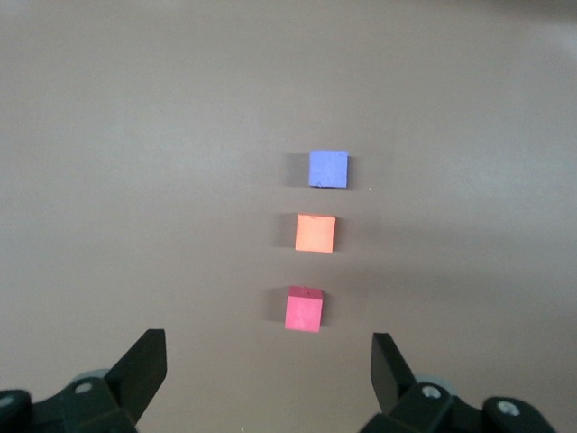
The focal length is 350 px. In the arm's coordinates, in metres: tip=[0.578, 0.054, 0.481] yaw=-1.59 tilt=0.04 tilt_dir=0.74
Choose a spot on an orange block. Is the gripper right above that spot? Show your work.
Orange block: at (315, 229)
Spot straight below the gripper: (294, 239)
Gap right in the picture ≈ 0.039 m
Gap up in the picture ≈ 0.023 m
Picture right, in the arm's axes = (cos(yaw), sin(yaw)) = (cos(-1.59), sin(-1.59)) = (-0.019, -1.000)
Picture up, in the arm's axes = (-sin(yaw), cos(yaw)) = (1.000, -0.019)
Move = gap right × picture right + gap up × picture up = 0.039 × (-0.019, -1.000) + 0.023 × (1.000, -0.019) = (0.022, -0.039) m
Target = tip + move = (0.578, 0.054) + (0.022, -0.039) = (0.600, 0.015) m
Length of the move = √(0.022² + (-0.039)²) = 0.045 m
Lined up (within 0.02 m)? 0.045 ≥ 0.02, so no
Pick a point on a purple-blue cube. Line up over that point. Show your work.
Purple-blue cube: at (327, 169)
Spot straight below the gripper: (294, 239)
Gap right in the picture ≈ 0.060 m
Gap up in the picture ≈ 0.121 m
Picture right, in the arm's axes = (cos(yaw), sin(yaw)) = (cos(-1.59), sin(-1.59)) = (-0.019, -1.000)
Picture up, in the arm's axes = (-sin(yaw), cos(yaw)) = (1.000, -0.019)
Move = gap right × picture right + gap up × picture up = 0.060 × (-0.019, -1.000) + 0.121 × (1.000, -0.019) = (0.120, -0.062) m
Target = tip + move = (0.578, 0.054) + (0.120, -0.062) = (0.698, -0.008) m
Length of the move = √(0.120² + (-0.062)²) = 0.135 m
Lined up already (within 0.02 m)? 0.135 ≥ 0.02, so no
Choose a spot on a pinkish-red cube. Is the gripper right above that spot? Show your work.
Pinkish-red cube: at (305, 299)
Spot straight below the gripper: (294, 239)
Gap right in the picture ≈ 0.018 m
Gap up in the picture ≈ -0.099 m
Picture right, in the arm's axes = (cos(yaw), sin(yaw)) = (cos(-1.59), sin(-1.59)) = (-0.019, -1.000)
Picture up, in the arm's axes = (-sin(yaw), cos(yaw)) = (1.000, -0.019)
Move = gap right × picture right + gap up × picture up = 0.018 × (-0.019, -1.000) + (-0.099) × (1.000, -0.019) = (-0.099, -0.016) m
Target = tip + move = (0.578, 0.054) + (-0.099, -0.016) = (0.479, 0.038) m
Length of the move = √((-0.099)² + (-0.016)²) = 0.100 m
Lined up (within 0.02 m)? 0.100 ≥ 0.02, so no
